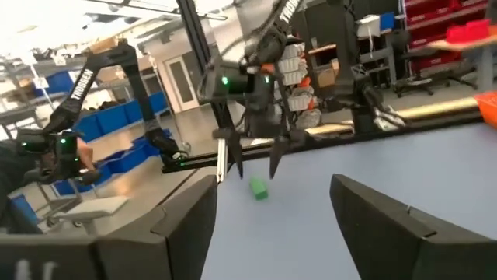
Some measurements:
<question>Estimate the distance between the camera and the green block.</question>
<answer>531 millimetres</answer>
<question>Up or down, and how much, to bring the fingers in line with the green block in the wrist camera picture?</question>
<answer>220 millimetres down</answer>
